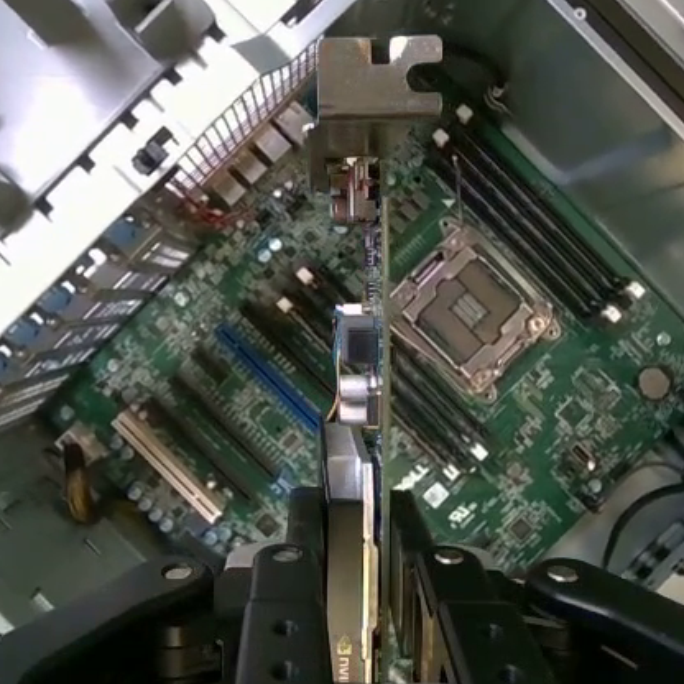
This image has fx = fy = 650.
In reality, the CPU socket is 0.080 metres wide.
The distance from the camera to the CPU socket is 0.398 metres.
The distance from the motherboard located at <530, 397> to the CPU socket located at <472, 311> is 0.064 metres.
